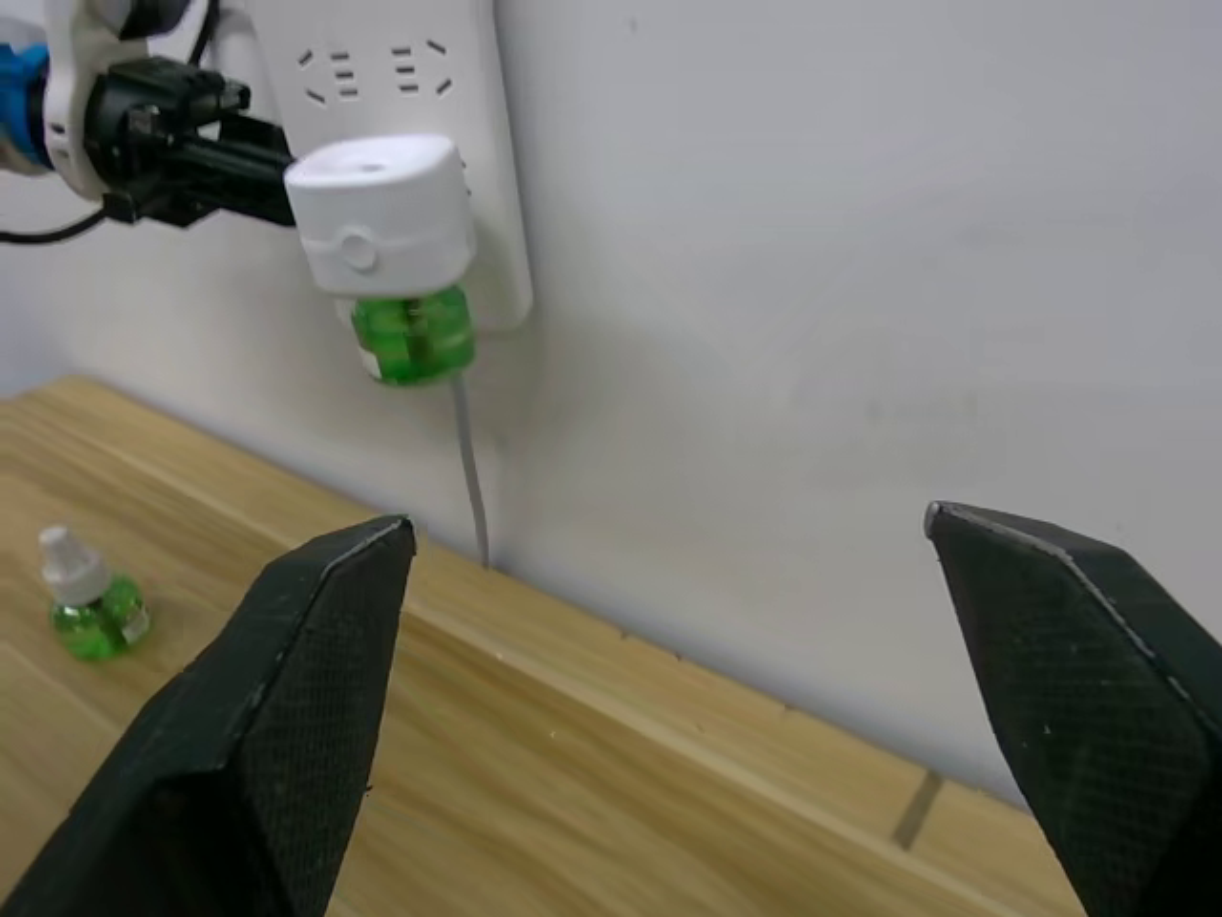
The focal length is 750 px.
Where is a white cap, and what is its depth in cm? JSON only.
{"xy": [73, 572], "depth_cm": 39.1}
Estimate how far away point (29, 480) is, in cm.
55.1
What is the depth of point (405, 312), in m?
0.280
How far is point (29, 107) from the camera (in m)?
0.293
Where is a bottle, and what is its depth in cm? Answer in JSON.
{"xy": [100, 616], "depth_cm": 40.6}
